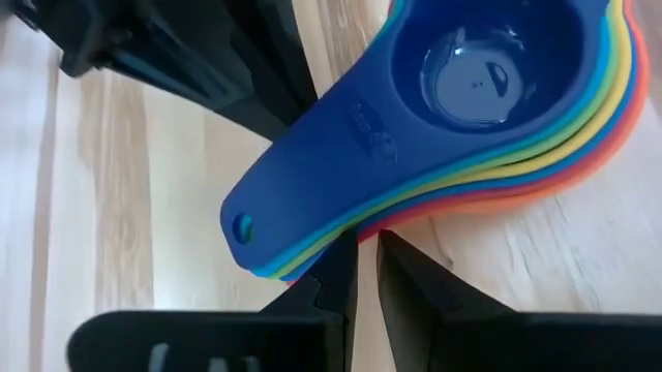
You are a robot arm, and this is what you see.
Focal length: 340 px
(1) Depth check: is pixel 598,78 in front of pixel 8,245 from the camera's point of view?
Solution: yes
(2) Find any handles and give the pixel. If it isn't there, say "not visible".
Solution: 300,181
